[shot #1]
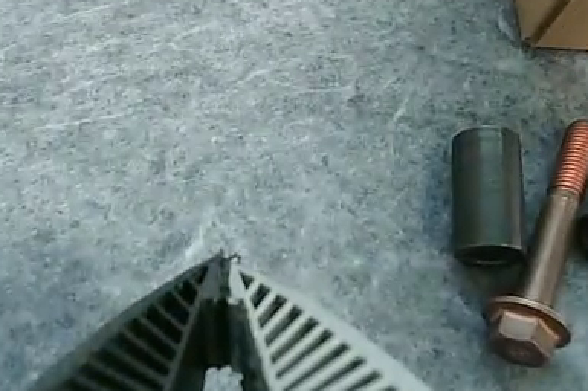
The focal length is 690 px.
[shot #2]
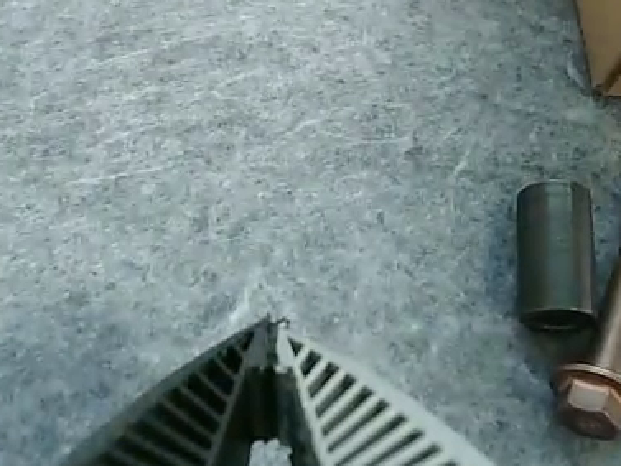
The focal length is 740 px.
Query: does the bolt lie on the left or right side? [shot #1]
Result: right
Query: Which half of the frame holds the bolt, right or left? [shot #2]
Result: right
